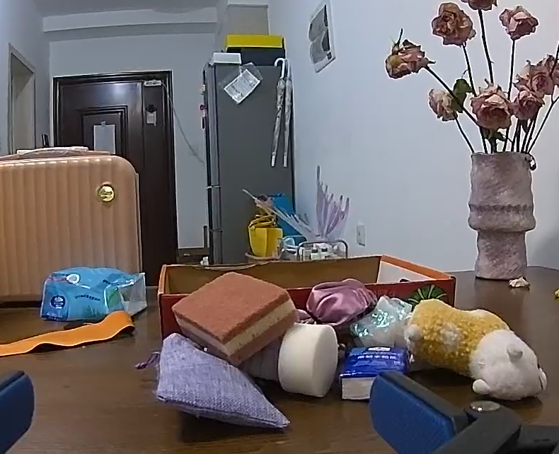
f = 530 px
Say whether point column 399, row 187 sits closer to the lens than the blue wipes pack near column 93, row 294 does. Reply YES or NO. NO
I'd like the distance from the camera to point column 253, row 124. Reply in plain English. 11.3 feet from the camera.
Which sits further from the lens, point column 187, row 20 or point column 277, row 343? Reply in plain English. Point column 187, row 20 is further away.
